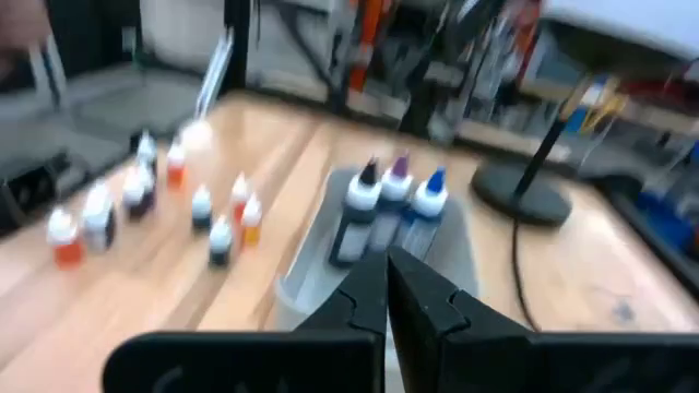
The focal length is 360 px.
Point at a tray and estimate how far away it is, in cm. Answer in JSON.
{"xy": [309, 283], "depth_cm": 32.6}
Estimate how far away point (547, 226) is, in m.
0.503
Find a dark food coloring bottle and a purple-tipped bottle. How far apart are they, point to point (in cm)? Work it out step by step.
Dark food coloring bottle: pixel (357, 217), depth ≈ 30.9 cm
Purple-tipped bottle: pixel (397, 180), depth ≈ 32.3 cm
Gap in the image plane ≈ 4.9 cm
Depth gap = 32.3 - 30.9 = 1.4 cm
Straight-line distance = sqrt(gap in the image plane^2 + depth gap^2) = sqrt(4.9^2 + 1.4^2) = 5.1 cm
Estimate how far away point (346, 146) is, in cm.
59.7
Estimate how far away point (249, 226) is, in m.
0.345
